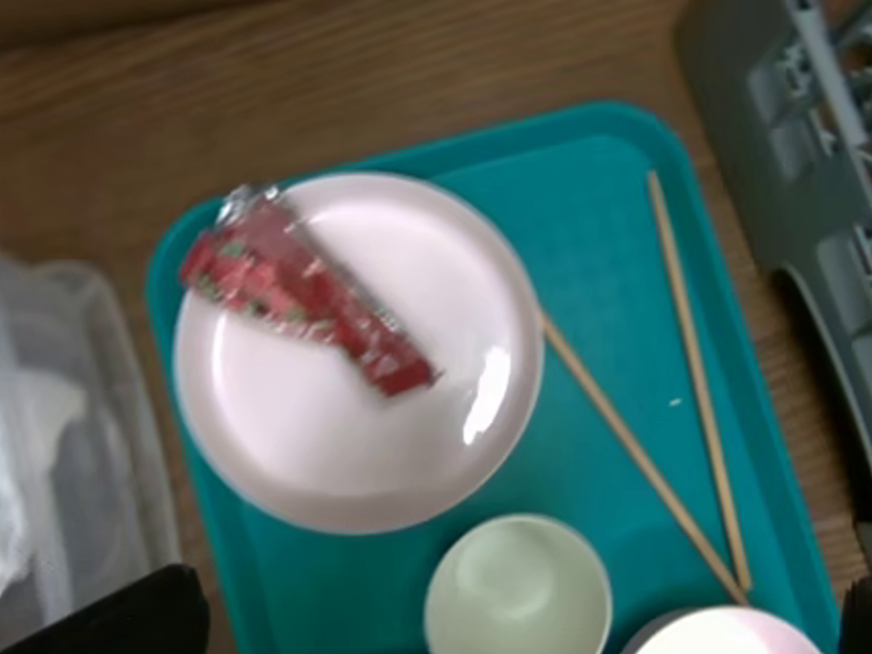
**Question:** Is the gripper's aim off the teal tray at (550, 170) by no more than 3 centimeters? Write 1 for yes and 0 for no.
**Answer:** 1

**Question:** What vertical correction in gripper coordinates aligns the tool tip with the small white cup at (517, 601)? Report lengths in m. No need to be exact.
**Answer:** Move the gripper 0.19 meters down.

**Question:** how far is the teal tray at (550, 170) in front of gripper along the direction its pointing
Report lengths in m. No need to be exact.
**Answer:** About 0.32 meters, forward only.

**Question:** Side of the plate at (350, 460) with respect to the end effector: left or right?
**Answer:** The answer is left.

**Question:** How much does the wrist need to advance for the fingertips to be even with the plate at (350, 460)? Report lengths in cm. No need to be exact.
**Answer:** 22 centimeters more.

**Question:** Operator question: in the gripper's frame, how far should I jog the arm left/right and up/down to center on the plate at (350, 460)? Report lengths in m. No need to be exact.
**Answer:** Go 0.09 meters left and 0.13 meters down.

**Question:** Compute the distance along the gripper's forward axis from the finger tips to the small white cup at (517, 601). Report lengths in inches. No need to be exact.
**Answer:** 7 inches in the pointing direction.

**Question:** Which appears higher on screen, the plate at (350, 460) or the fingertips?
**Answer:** In the picture, the plate at (350, 460) appears higher than the fingertips.

